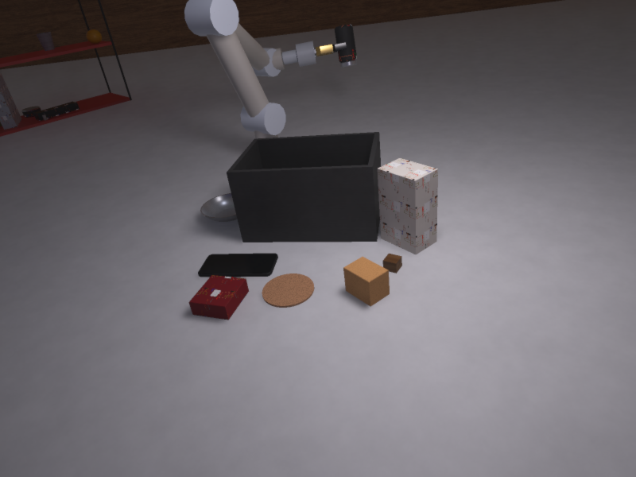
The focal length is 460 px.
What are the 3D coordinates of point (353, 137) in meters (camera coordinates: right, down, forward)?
(0.081, -0.231, 1.055)

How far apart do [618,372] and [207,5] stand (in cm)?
109.7

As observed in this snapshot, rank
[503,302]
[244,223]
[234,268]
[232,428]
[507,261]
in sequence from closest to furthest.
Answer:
[232,428] < [503,302] < [507,261] < [234,268] < [244,223]

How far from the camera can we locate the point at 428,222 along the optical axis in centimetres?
89.9

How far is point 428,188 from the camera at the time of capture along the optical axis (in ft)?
2.819

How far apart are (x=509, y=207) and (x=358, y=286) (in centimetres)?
45.0

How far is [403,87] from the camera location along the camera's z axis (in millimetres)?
2027

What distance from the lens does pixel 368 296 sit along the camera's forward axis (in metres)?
0.783

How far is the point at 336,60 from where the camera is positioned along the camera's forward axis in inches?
107.24

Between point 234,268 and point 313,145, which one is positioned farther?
point 313,145

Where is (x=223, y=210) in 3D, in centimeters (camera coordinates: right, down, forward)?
(-24.1, -7.2, 117.3)

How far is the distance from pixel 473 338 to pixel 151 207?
0.910 metres

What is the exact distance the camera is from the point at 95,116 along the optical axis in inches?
87.73

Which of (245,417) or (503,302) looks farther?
(503,302)

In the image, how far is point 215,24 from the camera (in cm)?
110.4

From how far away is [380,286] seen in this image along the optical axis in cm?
78.9

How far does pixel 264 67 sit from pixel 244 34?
0.261 metres
